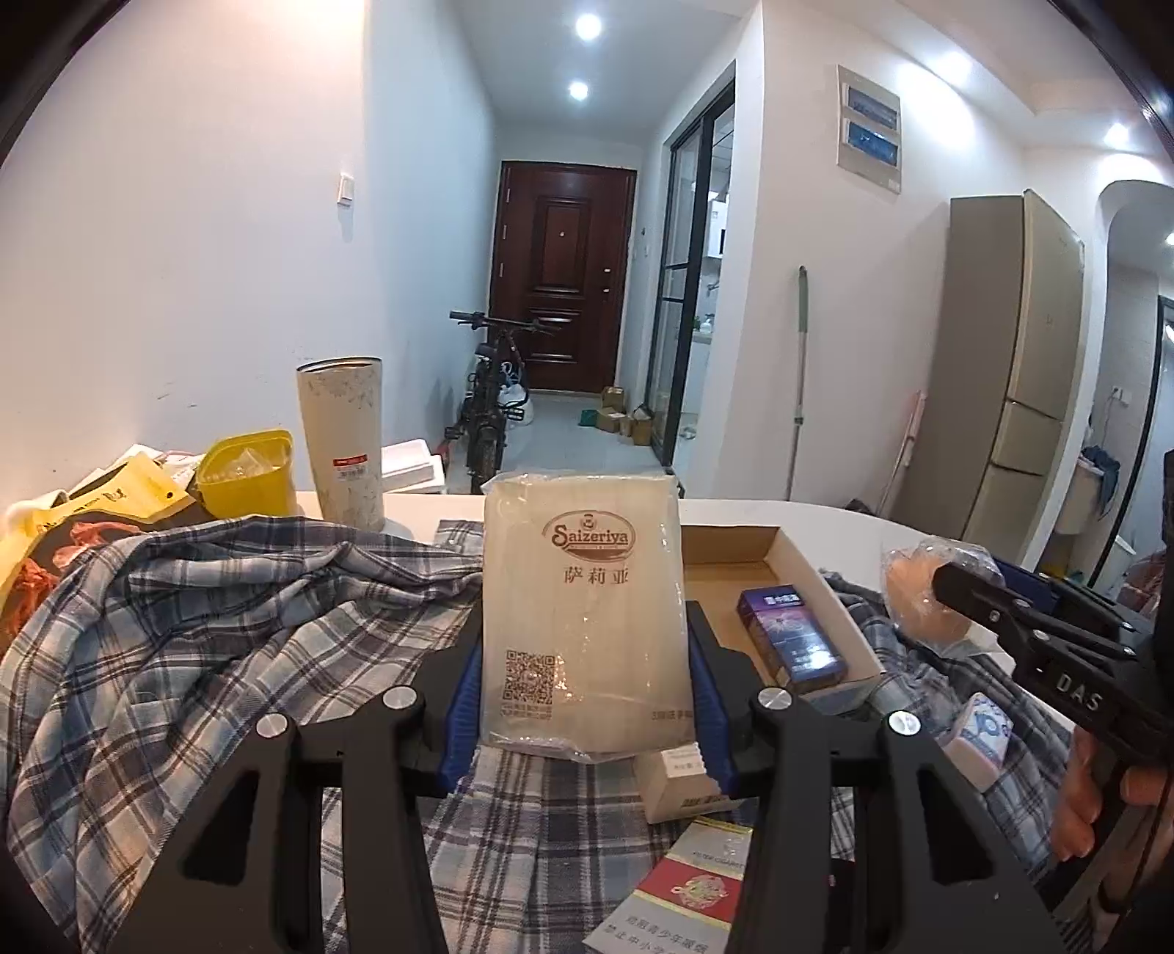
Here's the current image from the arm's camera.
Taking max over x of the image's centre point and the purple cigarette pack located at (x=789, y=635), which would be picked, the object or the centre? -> the object
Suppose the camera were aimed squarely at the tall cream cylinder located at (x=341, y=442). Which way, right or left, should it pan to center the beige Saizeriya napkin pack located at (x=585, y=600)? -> right
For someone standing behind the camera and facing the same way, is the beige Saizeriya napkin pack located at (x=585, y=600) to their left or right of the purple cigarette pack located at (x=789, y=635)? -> left
